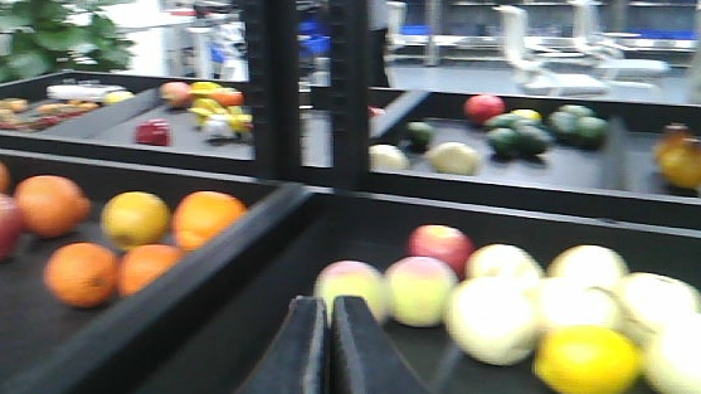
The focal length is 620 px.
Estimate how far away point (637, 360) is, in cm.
55.5
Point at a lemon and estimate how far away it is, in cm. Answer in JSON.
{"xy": [588, 363], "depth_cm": 53.7}
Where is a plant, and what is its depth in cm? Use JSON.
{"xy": [29, 18], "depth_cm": 270.9}
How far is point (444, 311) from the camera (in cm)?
66.8
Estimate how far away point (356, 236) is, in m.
0.90
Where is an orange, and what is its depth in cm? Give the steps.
Position in the image: (79, 276)
Opposite edges: (45, 270), (116, 279)
Apparent size = sqrt((116 - 45)^2 + (279 - 270)^2) = 72 px
Real size ≈ 7.8 cm
Depth = focal length * real size / apparent size = 620 * 7.8 / 72 = 67.2 cm
